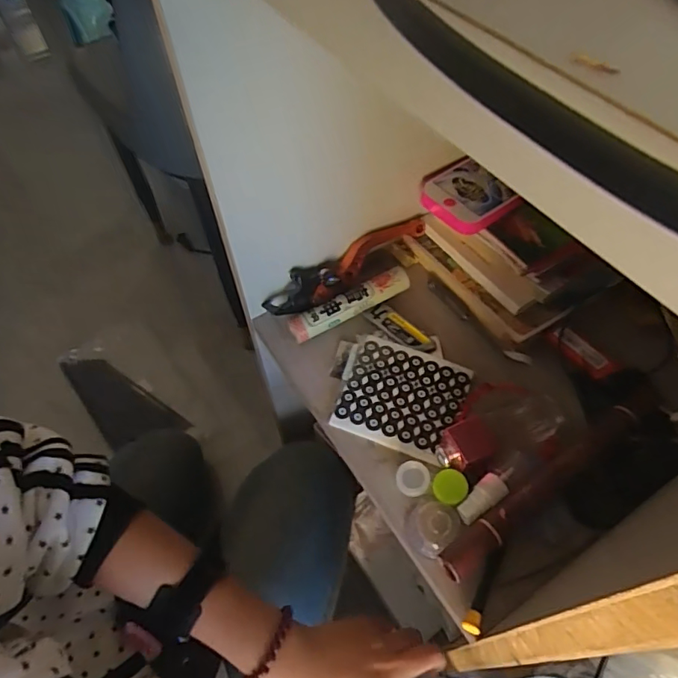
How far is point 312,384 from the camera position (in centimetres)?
44.4

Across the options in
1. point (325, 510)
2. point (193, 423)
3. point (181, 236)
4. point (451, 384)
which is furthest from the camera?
point (181, 236)

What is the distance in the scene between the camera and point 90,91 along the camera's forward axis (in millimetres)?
720

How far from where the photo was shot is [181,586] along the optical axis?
1.218 ft

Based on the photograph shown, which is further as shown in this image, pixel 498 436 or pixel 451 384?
pixel 451 384

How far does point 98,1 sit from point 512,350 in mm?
1277

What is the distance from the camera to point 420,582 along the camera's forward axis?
0.570 m

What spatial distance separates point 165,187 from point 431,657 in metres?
0.921

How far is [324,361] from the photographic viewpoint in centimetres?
45.9

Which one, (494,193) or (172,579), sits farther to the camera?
(494,193)

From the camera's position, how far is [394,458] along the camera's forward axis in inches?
15.84

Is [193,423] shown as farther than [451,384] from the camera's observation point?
Yes

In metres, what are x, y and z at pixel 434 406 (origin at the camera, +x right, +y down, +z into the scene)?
(0.081, 0.057, 0.426)

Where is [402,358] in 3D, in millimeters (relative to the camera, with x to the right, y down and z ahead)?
(56, 17, 447)

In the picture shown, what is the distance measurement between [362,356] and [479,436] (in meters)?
0.123

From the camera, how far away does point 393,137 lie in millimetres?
435

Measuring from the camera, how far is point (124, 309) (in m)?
1.290

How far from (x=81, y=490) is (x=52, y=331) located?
119.9 centimetres

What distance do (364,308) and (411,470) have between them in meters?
0.158

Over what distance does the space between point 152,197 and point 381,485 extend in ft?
2.874

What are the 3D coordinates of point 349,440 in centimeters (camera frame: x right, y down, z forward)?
(0.9, 8.4, 41.7)

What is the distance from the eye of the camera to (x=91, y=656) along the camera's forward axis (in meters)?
0.387

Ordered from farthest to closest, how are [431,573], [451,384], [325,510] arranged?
[325,510]
[451,384]
[431,573]
